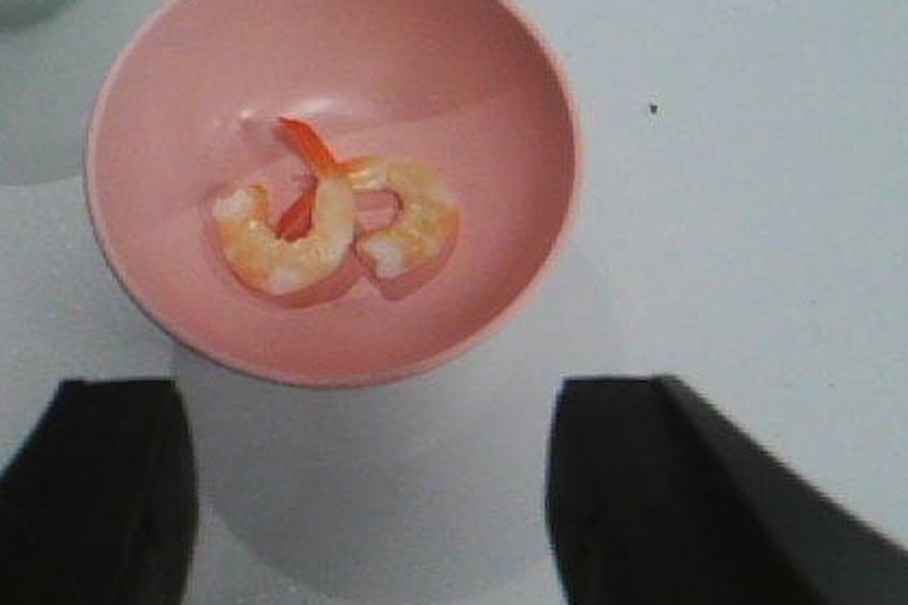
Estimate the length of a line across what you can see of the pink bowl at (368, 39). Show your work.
Actual size ≈ 13.1 cm
Edges: (138, 32), (528, 292)
Apparent size = √((528 − 138)² + (292 − 32)²) = 469 px
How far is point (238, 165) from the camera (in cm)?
33.1
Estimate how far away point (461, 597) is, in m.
0.290
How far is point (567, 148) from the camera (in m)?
0.288
